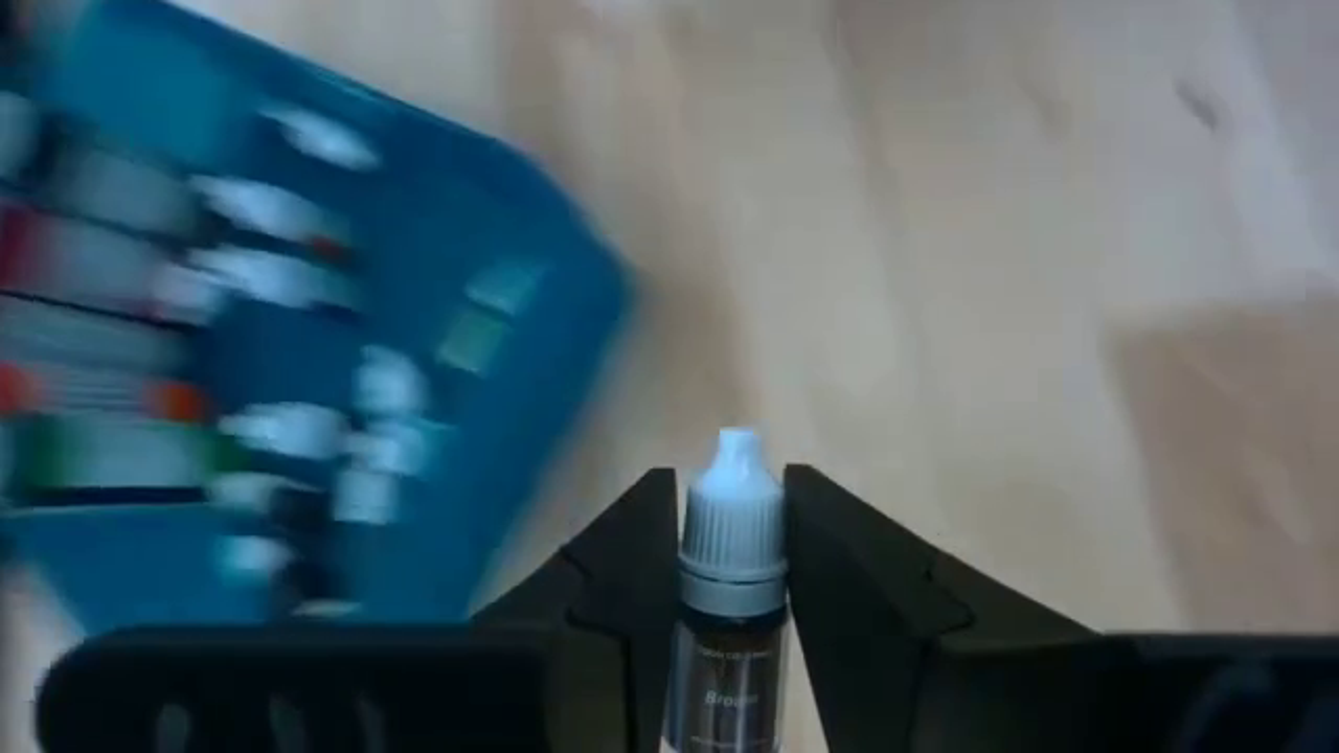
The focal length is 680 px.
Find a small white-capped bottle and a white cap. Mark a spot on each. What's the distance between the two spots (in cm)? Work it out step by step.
Small white-capped bottle: pixel (722, 720), depth: about 9.9 cm
White cap: pixel (733, 553), depth: about 9.6 cm
Difference in the image plane: about 2.6 cm
Depth difference = 9.9 - 9.6 = 0.3 cm
Distance = sqrt(difference in the image plane^2 + depth difference^2) = sqrt(2.6^2 + 0.3^2) = 2.6 cm
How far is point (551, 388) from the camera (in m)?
0.197
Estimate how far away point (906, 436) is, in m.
0.178
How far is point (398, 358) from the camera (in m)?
0.242
